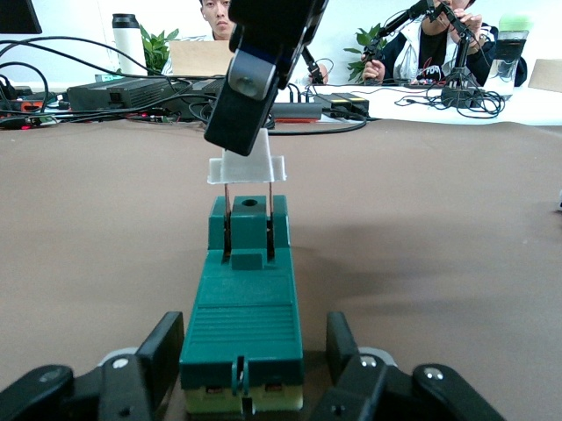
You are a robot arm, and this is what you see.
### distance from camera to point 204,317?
Around 5.3 in.

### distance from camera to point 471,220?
Around 10.7 in.

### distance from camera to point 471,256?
Around 8.9 in.

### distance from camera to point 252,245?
Around 6.9 in.

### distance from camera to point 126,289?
Around 7.7 in.

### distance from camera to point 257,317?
Around 5.3 in.

